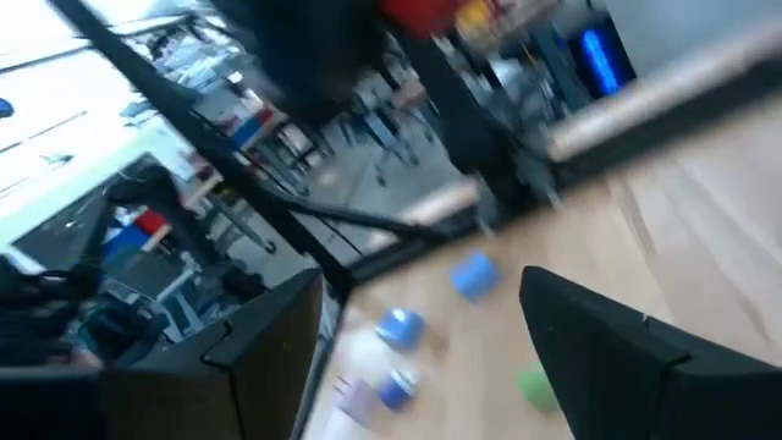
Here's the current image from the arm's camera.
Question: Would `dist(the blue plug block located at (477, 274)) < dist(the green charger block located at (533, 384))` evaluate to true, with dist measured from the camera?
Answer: no

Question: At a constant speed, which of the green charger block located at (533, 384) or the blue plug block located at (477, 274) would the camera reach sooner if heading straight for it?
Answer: the green charger block

